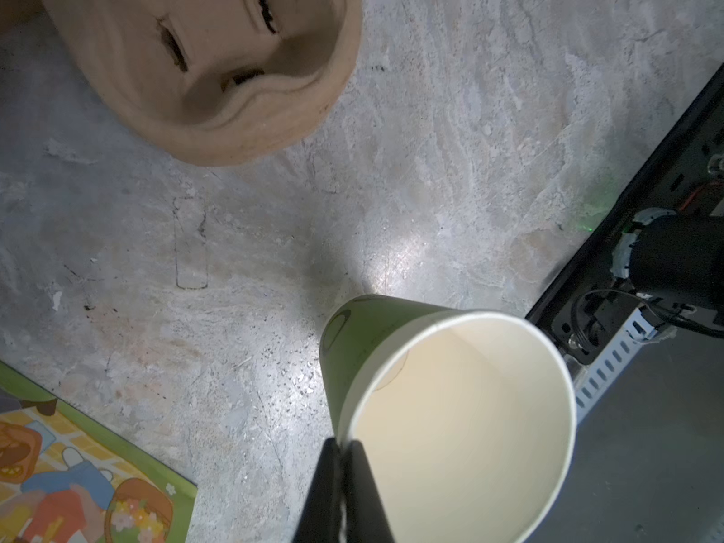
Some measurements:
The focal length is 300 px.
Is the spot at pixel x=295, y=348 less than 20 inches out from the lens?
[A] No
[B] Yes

[B] Yes

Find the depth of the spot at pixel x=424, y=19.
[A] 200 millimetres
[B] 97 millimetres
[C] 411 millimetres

[A] 200 millimetres

